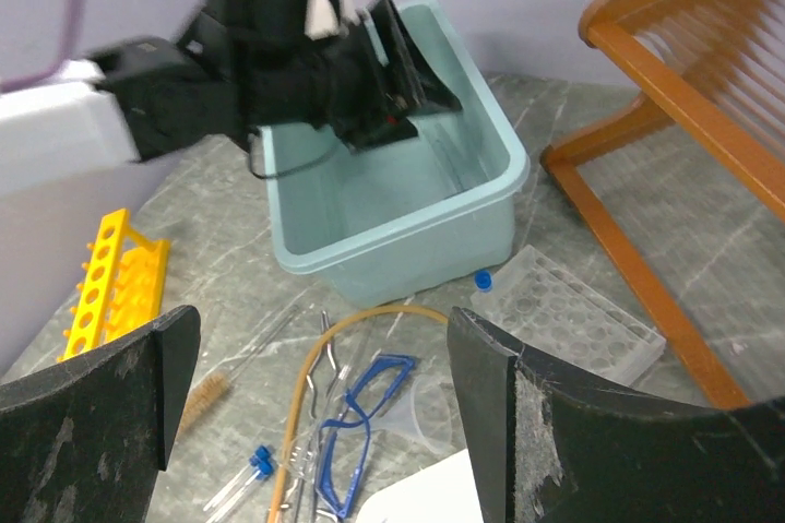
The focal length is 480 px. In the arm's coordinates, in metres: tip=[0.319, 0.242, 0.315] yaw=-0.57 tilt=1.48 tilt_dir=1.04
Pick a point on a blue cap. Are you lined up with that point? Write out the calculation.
Blue cap: at (484, 278)
Going straight down, the gripper lands at: (476, 482)
Gap right in the image ≈ 0.036 m
Gap up in the image ≈ 0.179 m
Image right, in the arm's axes = (cos(yaw), sin(yaw)) = (cos(-0.57), sin(-0.57)) = (0.842, -0.540)
Image up, in the arm's axes = (-sin(yaw), cos(yaw)) = (0.540, 0.842)
Move = gap right × image right + gap up × image up = 0.036 × (0.842, -0.540) + 0.179 × (0.540, 0.842) = (0.127, 0.131) m
New position = tip + move = (0.319, 0.242) + (0.127, 0.131) = (0.446, 0.373) m
Length of the move = √(0.127² + 0.131²) = 0.182 m
Lined up (within 0.02 m)? 0.182 ≥ 0.02, so no
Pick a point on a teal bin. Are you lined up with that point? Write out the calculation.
Teal bin: at (426, 180)
Going straight down, the gripper lands at: (476, 482)
Gap right in the image ≈ -0.005 m
Gap up in the image ≈ 0.323 m
Image right, in the arm's axes = (cos(yaw), sin(yaw)) = (cos(-0.57), sin(-0.57)) = (0.842, -0.540)
Image up, in the arm's axes = (-sin(yaw), cos(yaw)) = (0.540, 0.842)
Move = gap right × image right + gap up × image up = -0.005 × (0.842, -0.540) + 0.323 × (0.540, 0.842) = (0.170, 0.275) m
New position = tip + move = (0.319, 0.242) + (0.170, 0.275) = (0.489, 0.517) m
Length of the move = √(0.170² + 0.275²) = 0.323 m
Lined up (within 0.02 m)? 0.323 ≥ 0.02, so no
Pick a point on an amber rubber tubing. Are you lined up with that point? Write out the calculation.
Amber rubber tubing: at (401, 308)
Going straight down, the gripper lands at: (476, 482)
Gap right in the image ≈ -0.050 m
Gap up in the image ≈ 0.166 m
Image right, in the arm's axes = (cos(yaw), sin(yaw)) = (cos(-0.57), sin(-0.57)) = (0.842, -0.540)
Image up, in the arm's axes = (-sin(yaw), cos(yaw)) = (0.540, 0.842)
Move = gap right × image right + gap up × image up = -0.050 × (0.842, -0.540) + 0.166 × (0.540, 0.842) = (0.048, 0.167) m
New position = tip + move = (0.319, 0.242) + (0.048, 0.167) = (0.367, 0.409) m
Length of the move = √(0.048² + 0.167²) = 0.174 m
Lined up (within 0.02 m)? 0.174 ≥ 0.02, so no
